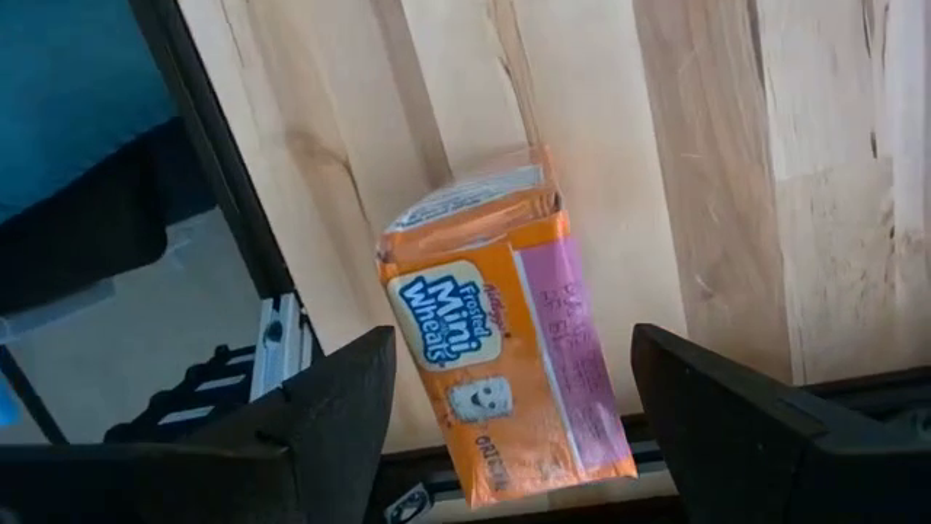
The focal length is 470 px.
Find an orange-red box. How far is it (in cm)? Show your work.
Position in the image: (502, 350)
Opposite edges: (414, 357), (589, 310)
Size in pixels = √((589 - 414)² + (357 - 310)²) = 181 px
Actual size ≈ 3.8 cm
Distance from the camera = focal length × actual size / size in pixels = 470 × 3.8 / 181 = 9.9 cm
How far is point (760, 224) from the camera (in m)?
0.203
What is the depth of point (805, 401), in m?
0.068
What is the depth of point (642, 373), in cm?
10.0
